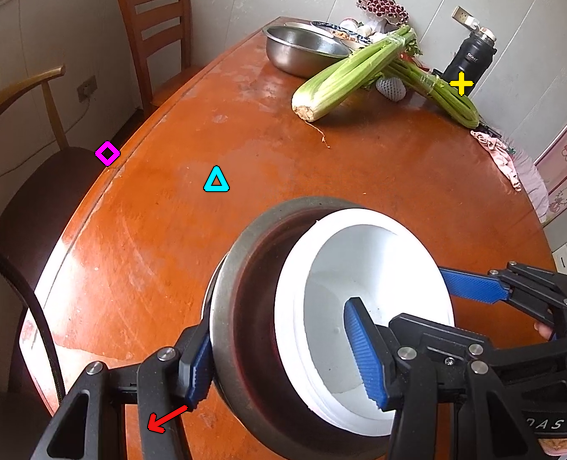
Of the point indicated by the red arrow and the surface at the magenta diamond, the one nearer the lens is the point indicated by the red arrow.
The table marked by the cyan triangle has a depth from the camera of 23 centimetres.
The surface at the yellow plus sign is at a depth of 51 centimetres.
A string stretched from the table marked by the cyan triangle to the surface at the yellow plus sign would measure 73 centimetres.
